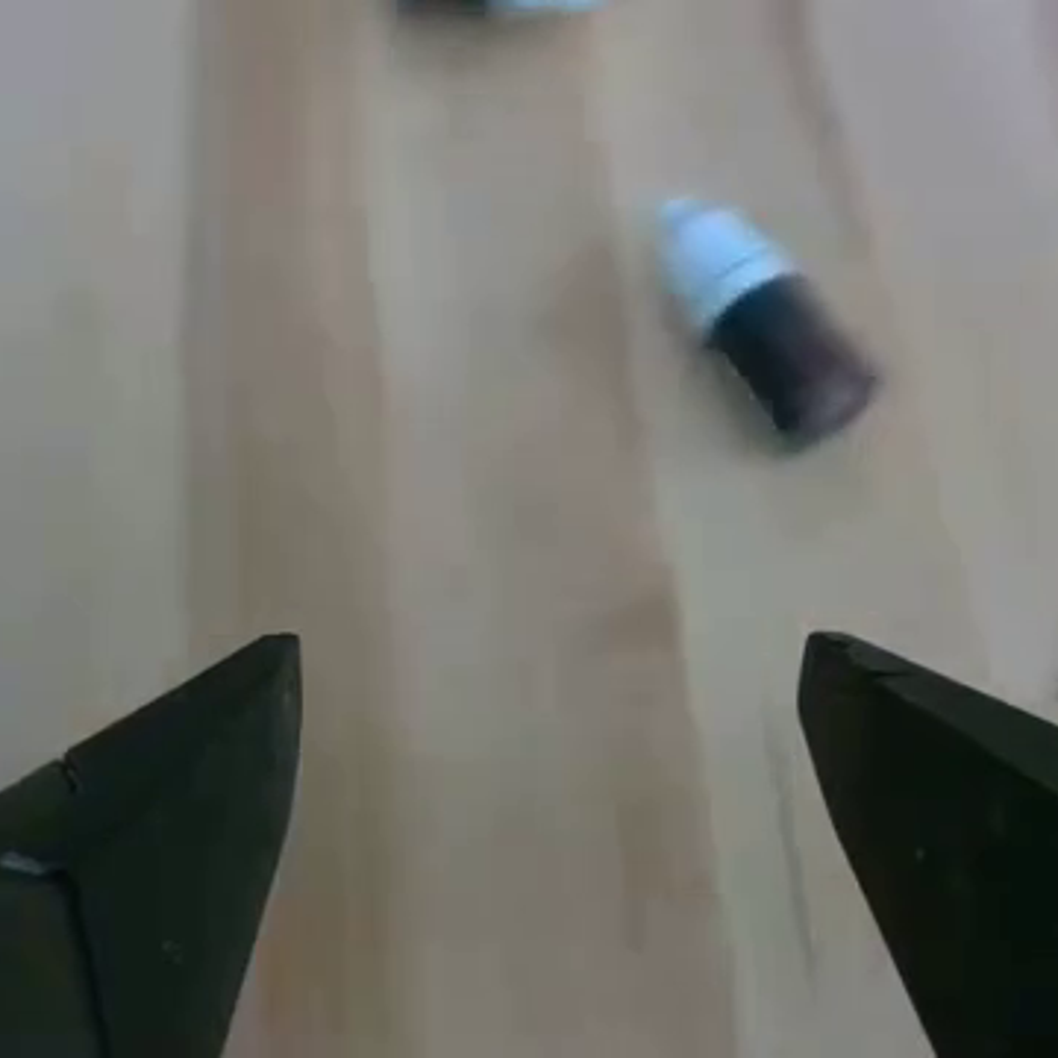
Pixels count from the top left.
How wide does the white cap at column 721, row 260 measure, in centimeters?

1.6

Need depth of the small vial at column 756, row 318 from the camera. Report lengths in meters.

0.149

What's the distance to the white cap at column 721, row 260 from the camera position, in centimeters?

15.4

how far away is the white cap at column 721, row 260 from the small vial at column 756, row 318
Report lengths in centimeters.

1.2

